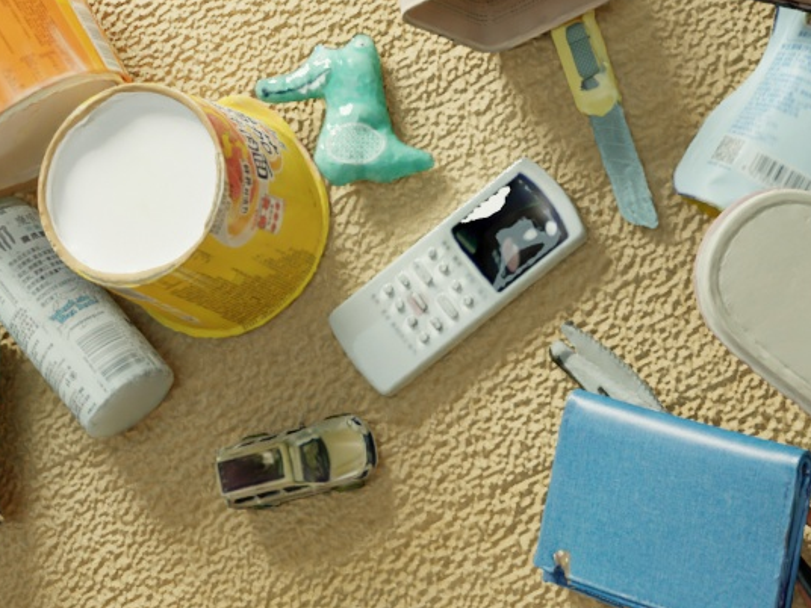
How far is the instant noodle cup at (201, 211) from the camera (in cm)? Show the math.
Opposite edges: (39, 211), (331, 211)
Physical size ≈ 16.1 cm
Apparent size = 331 - 39 = 292 px
Focal length ≈ 1390 px
Depth = focal length * physical size / apparent size = 1390 * 16.1 / 292 = 76.6 cm
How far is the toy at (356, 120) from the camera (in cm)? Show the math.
Opposite edges: (316, 46), (385, 182)
Physical size ≈ 8.6 cm
Apparent size = sqrt((385 - 316)^2 + (182 - 46)^2) = 153 px
Depth = focal length * physical size / apparent size = 1390 * 8.6 / 153 = 78.1 cm
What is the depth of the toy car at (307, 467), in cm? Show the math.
Opposite edges: (217, 481), (377, 446)
Physical size ≈ 9.0 cm
Apparent size = sqrt((377 - 217)^2 + (481 - 446)^2) = 164 px
Depth = focal length * physical size / apparent size = 1390 * 9.0 / 164 = 76.3 cm
